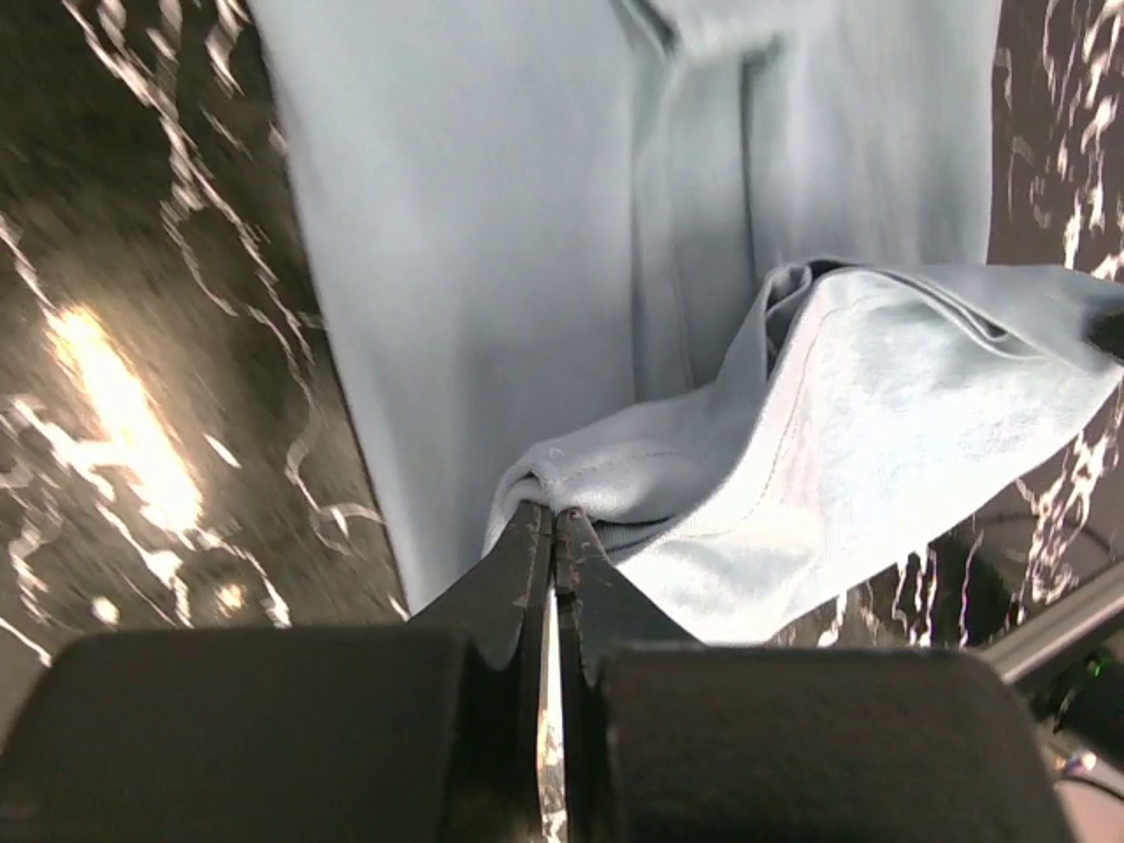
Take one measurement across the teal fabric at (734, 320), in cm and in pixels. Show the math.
Real span ≈ 22.7 cm
Edges: (327, 320), (1082, 320)
Span in pixels = 1082 - 327 = 755 px
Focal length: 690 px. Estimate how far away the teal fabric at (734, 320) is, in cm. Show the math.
Distance = focal length · real span / span in pixels = 690 · 22.7 / 755 = 20.7 cm
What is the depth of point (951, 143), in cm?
25.9
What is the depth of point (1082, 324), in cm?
20.8
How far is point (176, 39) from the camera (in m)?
0.161
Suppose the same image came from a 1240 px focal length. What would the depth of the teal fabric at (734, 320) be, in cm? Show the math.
Distance = focal length · real span / span in pixels = 1240 · 22.7 / 755 = 37.3 cm
